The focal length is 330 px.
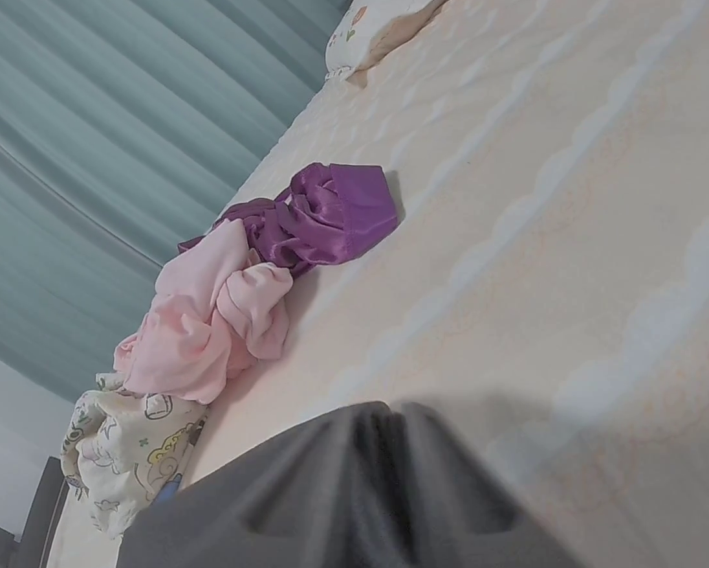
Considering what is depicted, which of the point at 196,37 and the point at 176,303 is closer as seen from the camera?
the point at 176,303

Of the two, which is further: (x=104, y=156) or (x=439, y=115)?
(x=104, y=156)

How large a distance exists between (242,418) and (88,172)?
1.745 meters

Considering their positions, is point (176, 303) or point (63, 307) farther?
point (63, 307)

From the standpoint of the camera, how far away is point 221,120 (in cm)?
134.1

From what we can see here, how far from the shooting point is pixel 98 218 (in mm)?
1457

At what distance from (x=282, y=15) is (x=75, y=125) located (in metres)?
1.093

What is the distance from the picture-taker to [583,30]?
0.489 feet

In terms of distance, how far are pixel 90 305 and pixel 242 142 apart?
1.350 m

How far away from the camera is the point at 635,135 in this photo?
0.329 feet

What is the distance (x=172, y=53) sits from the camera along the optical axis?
3.715 feet

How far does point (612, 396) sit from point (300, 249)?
0.734 ft

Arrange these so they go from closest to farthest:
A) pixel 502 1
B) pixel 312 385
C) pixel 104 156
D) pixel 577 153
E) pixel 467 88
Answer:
pixel 577 153, pixel 312 385, pixel 467 88, pixel 502 1, pixel 104 156

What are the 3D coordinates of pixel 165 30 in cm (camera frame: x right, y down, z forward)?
(-82.3, -103.8, 107.0)

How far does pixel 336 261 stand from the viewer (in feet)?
0.791

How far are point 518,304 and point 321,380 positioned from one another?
116 millimetres

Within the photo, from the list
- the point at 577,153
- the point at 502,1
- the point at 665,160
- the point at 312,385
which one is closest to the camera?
the point at 665,160

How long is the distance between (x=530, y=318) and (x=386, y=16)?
585 millimetres

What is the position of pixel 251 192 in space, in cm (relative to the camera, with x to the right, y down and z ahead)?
(-27.0, -23.1, 83.3)

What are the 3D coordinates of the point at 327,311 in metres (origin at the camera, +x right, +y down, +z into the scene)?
(-0.018, 0.018, 0.223)

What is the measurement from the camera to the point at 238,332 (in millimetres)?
233

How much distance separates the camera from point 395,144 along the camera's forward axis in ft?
0.900

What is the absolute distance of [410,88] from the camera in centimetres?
32.3
